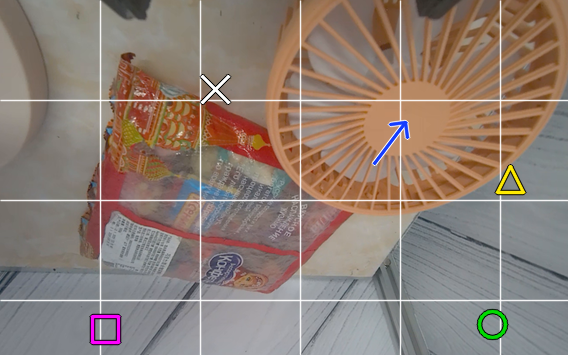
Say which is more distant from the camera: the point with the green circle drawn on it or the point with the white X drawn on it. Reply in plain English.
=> The point with the green circle drawn on it is deeper.
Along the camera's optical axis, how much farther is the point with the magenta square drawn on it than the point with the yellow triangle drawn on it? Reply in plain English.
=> Roughly 4.9 centimeters farther from the camera.
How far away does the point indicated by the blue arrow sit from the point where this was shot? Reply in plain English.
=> The depth is 14.3 centimeters.
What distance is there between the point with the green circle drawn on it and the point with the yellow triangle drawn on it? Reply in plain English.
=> Around 14.0 centimeters, point to point.
